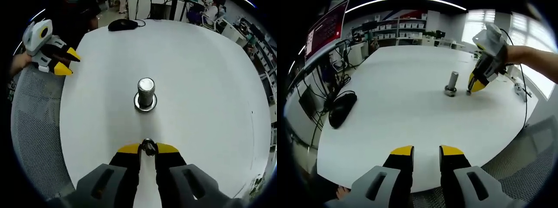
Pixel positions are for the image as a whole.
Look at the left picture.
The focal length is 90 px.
**Question:** What's the z-distance of the steel threaded stud at pixel (145, 88) from the camera?
**Answer:** 9.2 centimetres

**Question:** Seen from the camera, which is farther off, the spot at (162, 125) or the spot at (134, 84)?
**Answer:** The spot at (134, 84)

**Question:** how far away is the spot at (82, 40) from the camera in this shot
**Answer:** 24.4 centimetres

